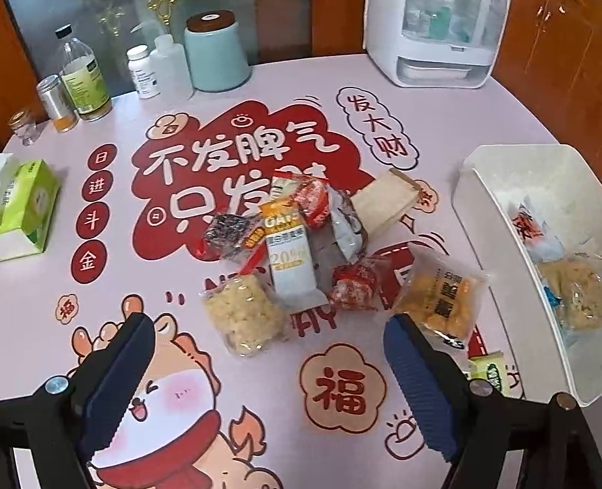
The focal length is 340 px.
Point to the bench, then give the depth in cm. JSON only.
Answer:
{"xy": [12, 323], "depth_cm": 30.0}

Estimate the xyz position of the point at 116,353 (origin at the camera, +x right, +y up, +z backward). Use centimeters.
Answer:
(-5.3, -3.3, -8.3)

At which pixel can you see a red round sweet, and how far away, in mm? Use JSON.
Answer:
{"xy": [355, 288], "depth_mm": 319}

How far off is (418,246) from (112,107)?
59.6 cm

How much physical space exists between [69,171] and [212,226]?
1.009 ft

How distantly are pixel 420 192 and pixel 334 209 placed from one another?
150 millimetres

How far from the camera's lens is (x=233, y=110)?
520 millimetres

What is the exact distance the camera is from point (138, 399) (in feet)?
0.906

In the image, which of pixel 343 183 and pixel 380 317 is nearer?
pixel 380 317

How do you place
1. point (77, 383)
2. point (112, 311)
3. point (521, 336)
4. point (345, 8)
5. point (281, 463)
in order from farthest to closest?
point (345, 8) → point (112, 311) → point (521, 336) → point (281, 463) → point (77, 383)

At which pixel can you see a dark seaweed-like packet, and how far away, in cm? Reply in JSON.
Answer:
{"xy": [227, 233], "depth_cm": 35.6}

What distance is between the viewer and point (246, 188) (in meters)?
0.424

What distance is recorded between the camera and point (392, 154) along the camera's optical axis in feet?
1.530

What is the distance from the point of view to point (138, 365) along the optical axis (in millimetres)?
94

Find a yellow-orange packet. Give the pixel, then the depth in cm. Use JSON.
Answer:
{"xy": [439, 301], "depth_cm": 29.7}

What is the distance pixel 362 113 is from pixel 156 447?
21.38 inches

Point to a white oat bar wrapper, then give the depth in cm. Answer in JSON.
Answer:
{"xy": [290, 258], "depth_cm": 33.5}

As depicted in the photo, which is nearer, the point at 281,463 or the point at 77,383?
the point at 77,383

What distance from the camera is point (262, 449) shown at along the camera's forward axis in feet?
0.854

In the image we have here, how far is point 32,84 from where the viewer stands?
462mm

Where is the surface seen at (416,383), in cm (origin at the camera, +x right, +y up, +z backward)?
(3.6, -4.2, -9.2)

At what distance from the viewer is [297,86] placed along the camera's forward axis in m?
0.565

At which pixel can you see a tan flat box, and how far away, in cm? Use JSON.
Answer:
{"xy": [388, 204], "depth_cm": 39.9}
